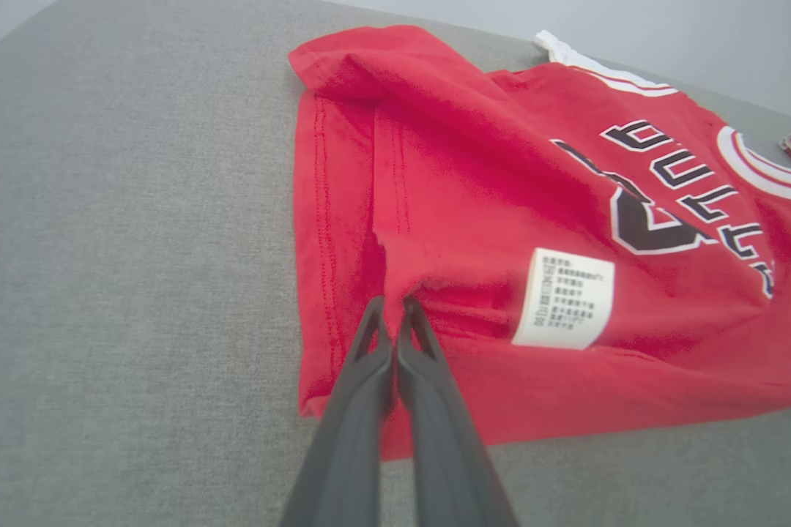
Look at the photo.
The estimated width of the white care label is 2.7 cm.
